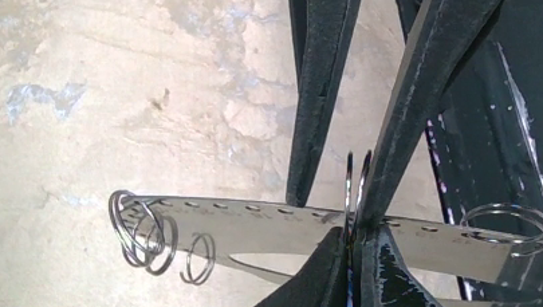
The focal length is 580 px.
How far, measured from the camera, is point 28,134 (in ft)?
1.452

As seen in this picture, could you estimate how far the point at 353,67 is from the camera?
40.4cm

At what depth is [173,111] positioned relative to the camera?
423mm

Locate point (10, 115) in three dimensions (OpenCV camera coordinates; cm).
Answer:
(-18.1, -2.7, 45.4)

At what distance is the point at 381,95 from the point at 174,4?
0.182 meters

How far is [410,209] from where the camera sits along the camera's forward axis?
0.350 meters

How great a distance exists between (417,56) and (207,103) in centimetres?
31.3

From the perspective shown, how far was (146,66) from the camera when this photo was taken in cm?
44.5

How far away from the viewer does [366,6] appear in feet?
1.391

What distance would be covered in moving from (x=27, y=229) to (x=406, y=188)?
245mm

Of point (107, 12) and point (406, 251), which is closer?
point (406, 251)

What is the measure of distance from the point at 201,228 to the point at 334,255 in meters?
0.066

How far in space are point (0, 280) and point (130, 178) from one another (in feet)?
0.316

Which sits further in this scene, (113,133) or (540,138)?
(113,133)

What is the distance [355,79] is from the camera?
1.311 ft

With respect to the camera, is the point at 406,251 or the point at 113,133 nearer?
the point at 406,251

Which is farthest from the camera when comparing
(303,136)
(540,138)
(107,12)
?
(107,12)

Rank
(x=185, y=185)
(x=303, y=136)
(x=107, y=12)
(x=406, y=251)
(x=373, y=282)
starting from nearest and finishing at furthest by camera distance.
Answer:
(x=373, y=282) → (x=303, y=136) → (x=406, y=251) → (x=185, y=185) → (x=107, y=12)

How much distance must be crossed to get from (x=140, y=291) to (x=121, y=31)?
202 millimetres

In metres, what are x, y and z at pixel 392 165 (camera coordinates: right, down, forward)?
(0.026, 0.003, 0.123)

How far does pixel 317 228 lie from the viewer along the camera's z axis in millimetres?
160

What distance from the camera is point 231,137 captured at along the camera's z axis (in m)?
0.402

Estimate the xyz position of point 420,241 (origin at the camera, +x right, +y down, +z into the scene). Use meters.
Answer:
(0.040, 0.024, 0.152)
